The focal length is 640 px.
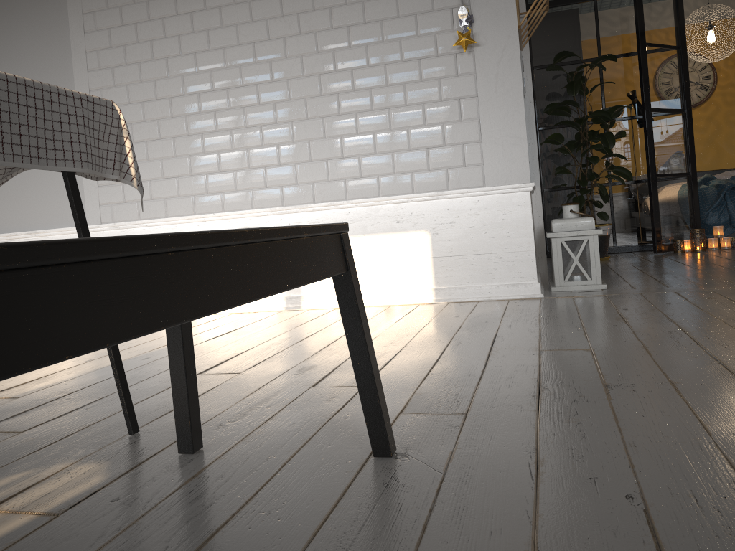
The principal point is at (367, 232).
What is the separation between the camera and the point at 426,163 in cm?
341

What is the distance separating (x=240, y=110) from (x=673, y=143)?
3814mm

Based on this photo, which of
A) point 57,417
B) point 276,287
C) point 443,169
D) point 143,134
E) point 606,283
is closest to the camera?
point 276,287

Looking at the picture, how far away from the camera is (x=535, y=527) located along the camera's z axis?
0.90 meters

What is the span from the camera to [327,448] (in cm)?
130

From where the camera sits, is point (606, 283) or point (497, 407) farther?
point (606, 283)

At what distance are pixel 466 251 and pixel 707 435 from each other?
2.22m

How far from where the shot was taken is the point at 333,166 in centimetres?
356

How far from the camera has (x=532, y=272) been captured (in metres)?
3.31

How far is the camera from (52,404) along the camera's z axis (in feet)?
6.13

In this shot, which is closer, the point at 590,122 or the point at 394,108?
the point at 394,108

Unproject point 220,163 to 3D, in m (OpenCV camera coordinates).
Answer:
(-0.86, -0.41, 3.74)

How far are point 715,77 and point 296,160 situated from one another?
21.5 feet

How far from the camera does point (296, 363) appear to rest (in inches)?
85.3

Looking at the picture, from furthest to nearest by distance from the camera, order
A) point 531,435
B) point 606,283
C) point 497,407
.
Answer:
point 606,283, point 497,407, point 531,435

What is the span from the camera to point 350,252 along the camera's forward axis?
3.88 feet

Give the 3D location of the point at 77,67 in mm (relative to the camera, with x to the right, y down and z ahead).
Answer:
(-1822, -1036, 3986)

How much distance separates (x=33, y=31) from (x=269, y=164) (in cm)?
188

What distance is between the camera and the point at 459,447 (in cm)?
124

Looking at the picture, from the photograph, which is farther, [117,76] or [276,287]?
[117,76]

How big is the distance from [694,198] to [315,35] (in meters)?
3.84

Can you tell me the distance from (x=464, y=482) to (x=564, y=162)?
522 cm

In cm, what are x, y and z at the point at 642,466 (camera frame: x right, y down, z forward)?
(47, 40, 108)
